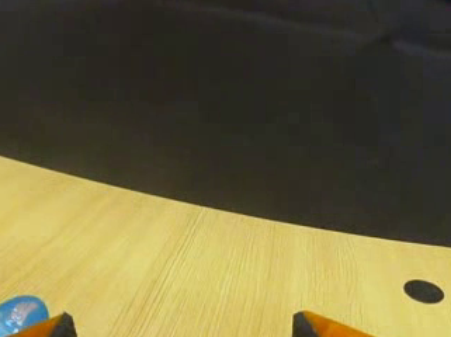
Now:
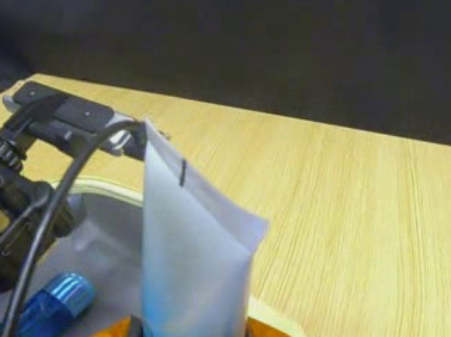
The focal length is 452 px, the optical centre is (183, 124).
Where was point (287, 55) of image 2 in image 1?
[69, 112]
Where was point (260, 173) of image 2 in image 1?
[19, 226]
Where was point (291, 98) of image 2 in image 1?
[76, 156]
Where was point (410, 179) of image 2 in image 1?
[177, 238]
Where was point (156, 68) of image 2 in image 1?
out of view
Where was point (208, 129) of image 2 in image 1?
out of view
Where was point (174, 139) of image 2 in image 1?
out of view
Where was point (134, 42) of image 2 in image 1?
out of view
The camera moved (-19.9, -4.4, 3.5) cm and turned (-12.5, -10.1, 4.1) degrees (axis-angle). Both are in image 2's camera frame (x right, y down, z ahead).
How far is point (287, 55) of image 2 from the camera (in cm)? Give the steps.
In image 1: (69, 112)
Lens distortion: too large to triangulate
Depth by eye ~ 59.8 cm
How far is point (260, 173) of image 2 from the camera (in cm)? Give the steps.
In image 1: (19, 226)
Lens distortion: too large to triangulate
Depth by eye ~ 55.9 cm
